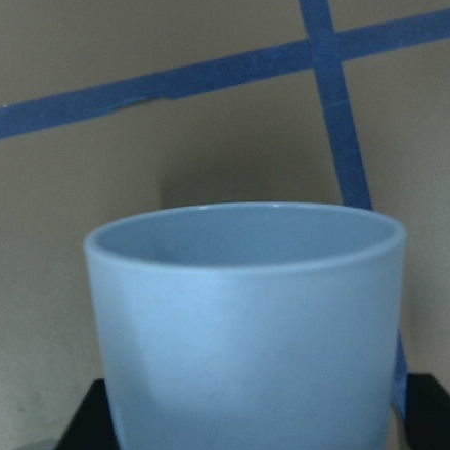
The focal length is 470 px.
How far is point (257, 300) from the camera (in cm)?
9.7
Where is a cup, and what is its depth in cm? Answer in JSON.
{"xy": [241, 316], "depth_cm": 9.7}
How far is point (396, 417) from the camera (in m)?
0.173
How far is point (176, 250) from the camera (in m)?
0.146
